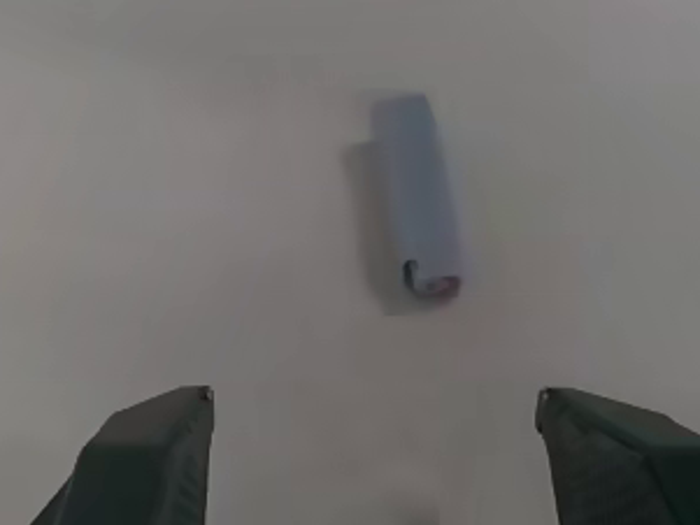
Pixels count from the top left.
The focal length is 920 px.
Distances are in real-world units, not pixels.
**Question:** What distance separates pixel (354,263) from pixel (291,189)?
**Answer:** about 17 millimetres

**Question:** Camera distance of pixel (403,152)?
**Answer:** about 143 millimetres

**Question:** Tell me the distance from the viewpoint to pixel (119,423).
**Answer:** about 84 millimetres

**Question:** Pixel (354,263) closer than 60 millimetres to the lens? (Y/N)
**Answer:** N

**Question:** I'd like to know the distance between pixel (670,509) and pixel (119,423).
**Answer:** about 48 millimetres

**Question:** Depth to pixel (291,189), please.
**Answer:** about 144 millimetres

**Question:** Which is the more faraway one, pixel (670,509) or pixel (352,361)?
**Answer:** pixel (352,361)

